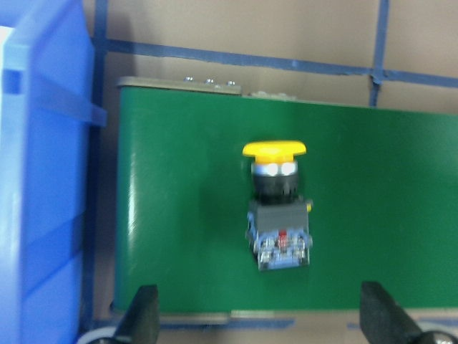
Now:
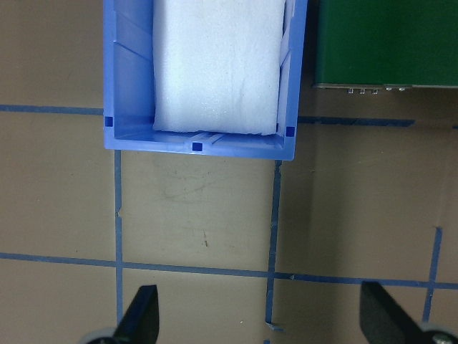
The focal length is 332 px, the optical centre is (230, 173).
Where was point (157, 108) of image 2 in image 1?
out of view
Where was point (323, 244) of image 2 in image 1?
out of view
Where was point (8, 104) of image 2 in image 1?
out of view
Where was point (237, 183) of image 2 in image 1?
out of view
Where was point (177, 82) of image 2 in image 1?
out of view
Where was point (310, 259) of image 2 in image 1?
out of view
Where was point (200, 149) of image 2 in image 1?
out of view
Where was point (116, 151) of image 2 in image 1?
out of view
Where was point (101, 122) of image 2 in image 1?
out of view
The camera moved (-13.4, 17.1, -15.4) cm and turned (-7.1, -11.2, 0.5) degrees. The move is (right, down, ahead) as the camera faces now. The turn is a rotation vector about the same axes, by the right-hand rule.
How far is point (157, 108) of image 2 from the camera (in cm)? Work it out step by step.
In image 1: out of view, so can't triangulate
Depth ≈ 44.5 cm
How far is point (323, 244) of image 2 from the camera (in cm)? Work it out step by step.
In image 1: out of view, so can't triangulate
Depth ≈ 49.9 cm
